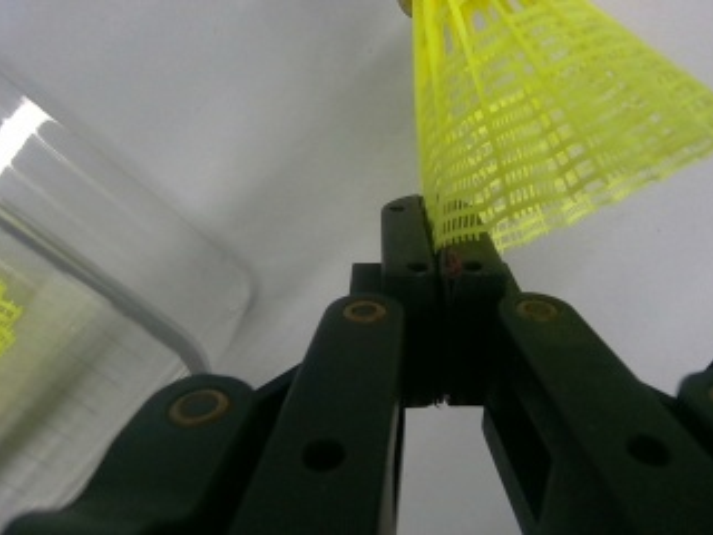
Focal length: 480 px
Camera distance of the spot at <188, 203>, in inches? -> 5.6 inches
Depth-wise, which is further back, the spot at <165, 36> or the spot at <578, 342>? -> the spot at <165, 36>
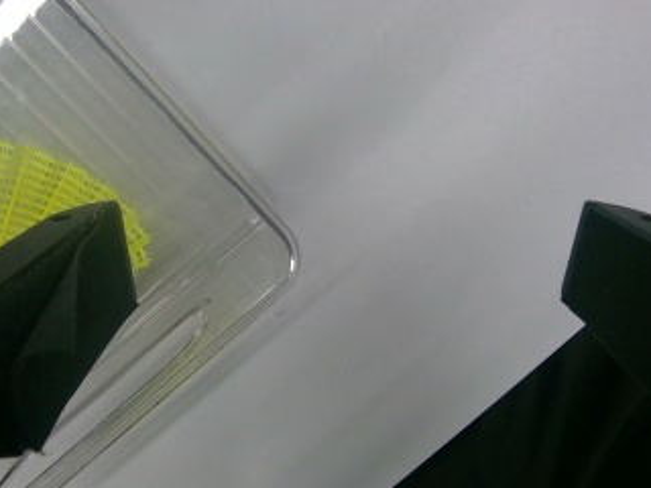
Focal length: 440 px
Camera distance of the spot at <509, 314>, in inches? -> 8.1 inches
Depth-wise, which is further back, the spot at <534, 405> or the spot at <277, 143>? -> the spot at <534, 405>
